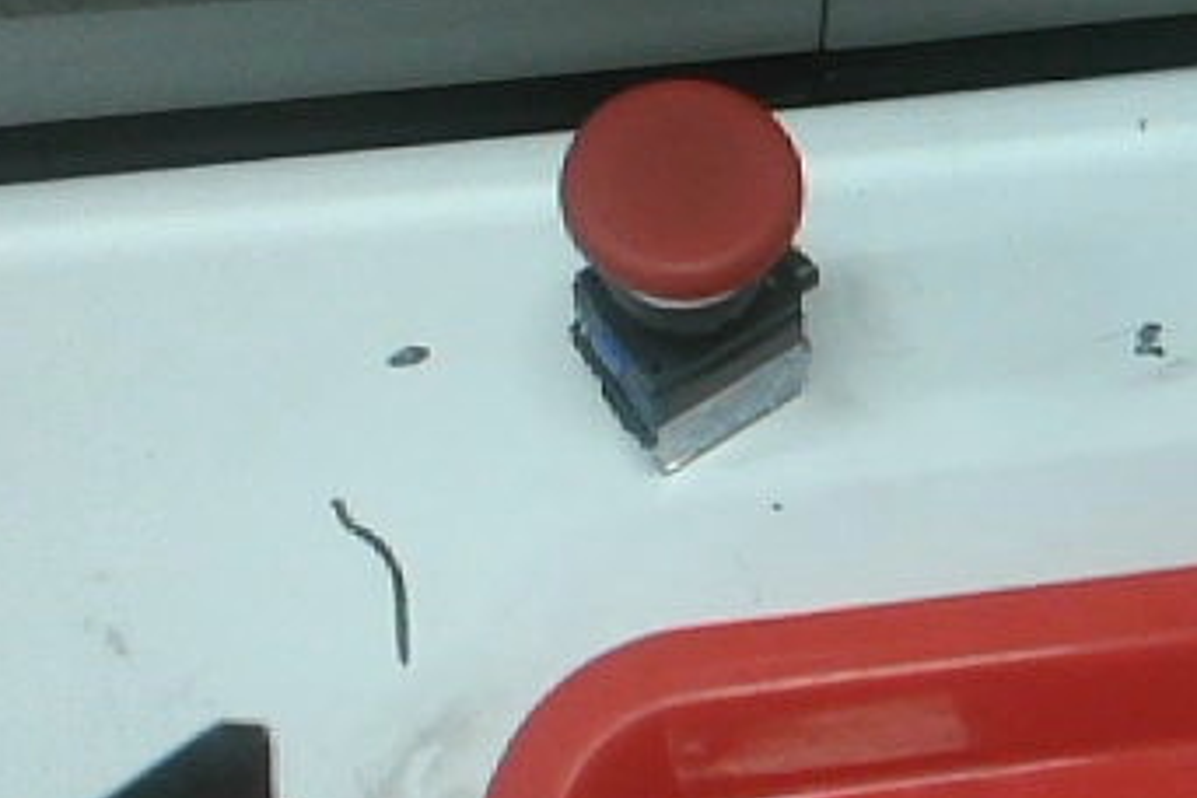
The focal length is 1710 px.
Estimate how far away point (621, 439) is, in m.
0.328
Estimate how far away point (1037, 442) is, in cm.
32.9
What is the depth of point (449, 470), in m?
0.325
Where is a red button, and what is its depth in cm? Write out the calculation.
Position in the image: (684, 176)
Opposite edges: (561, 192), (803, 192)
Size in pixels = 803 − 561 = 242 px
Physical size ≈ 3.7 cm
Distance from the camera = focal length × physical size ÷ size in pixels = 1710 × 3.7 ÷ 242 = 26.1 cm
